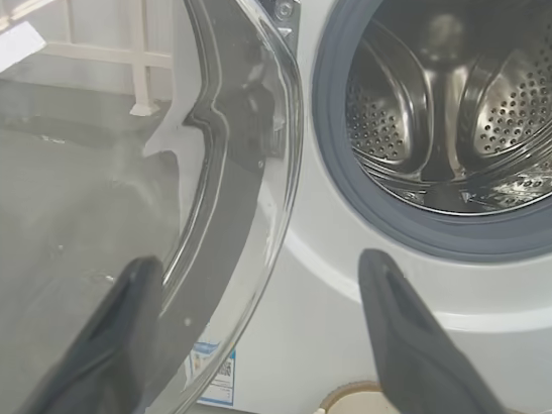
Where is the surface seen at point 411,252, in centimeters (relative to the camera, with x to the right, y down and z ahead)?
(13.5, 4.6, 51.1)

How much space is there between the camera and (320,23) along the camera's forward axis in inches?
15.81

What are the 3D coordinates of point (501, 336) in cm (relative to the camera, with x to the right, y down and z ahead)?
(23.3, 13.4, 53.0)

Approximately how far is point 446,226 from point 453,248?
0.91 inches

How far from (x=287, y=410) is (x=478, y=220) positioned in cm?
32.8

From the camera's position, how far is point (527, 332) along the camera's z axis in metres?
0.52

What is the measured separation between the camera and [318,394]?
0.61m

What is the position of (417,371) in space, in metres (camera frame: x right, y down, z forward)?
(0.023, 0.026, 0.083)

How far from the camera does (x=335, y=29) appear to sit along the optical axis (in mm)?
399

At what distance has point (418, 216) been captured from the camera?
19.99 inches

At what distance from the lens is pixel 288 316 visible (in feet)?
1.82

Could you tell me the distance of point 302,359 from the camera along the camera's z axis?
58.5 cm

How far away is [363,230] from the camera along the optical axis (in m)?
0.50

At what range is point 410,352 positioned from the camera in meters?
0.09
